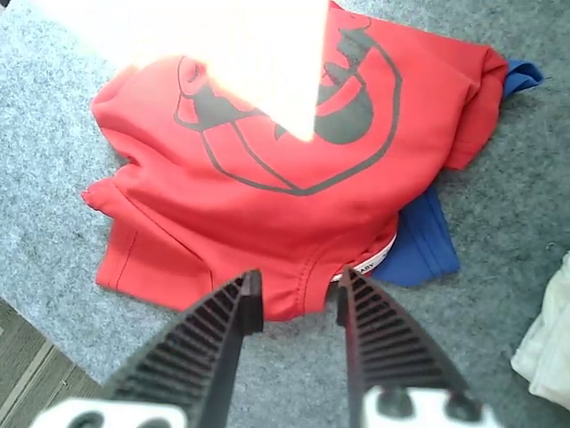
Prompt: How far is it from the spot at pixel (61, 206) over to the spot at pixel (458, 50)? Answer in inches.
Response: 11.4 inches

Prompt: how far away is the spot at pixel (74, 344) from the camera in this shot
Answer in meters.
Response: 0.298 meters

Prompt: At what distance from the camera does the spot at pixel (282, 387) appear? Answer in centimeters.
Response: 27.3 centimeters

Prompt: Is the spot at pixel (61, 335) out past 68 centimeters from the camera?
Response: No

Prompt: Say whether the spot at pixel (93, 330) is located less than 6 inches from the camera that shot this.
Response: No

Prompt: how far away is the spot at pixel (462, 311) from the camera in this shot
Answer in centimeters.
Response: 25.6 centimeters

